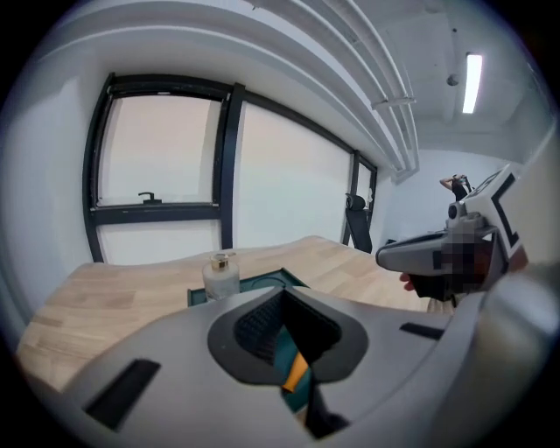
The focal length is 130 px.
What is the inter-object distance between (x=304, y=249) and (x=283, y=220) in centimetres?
49.9

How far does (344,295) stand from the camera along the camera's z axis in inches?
13.22

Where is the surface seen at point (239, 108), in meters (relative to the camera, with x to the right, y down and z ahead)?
(-0.254, -0.713, 0.651)

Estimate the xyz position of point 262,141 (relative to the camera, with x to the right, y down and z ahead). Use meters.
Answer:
(-0.132, -0.600, 0.870)

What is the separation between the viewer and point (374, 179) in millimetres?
2032

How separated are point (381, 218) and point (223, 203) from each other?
252.6cm

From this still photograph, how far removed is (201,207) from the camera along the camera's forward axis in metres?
0.713

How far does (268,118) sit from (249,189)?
571mm

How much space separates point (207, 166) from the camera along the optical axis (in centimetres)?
71.4

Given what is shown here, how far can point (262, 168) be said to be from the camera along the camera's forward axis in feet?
3.024

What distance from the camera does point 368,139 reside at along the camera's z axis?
1.178 meters

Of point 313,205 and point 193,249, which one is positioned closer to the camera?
point 193,249

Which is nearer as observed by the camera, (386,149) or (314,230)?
(314,230)

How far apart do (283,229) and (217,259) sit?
97.2 cm

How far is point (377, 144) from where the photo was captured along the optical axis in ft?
4.484

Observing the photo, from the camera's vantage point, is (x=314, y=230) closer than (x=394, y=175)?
Yes

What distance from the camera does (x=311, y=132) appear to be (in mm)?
1107

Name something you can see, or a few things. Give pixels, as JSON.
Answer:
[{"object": "window", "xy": [157, 202]}]
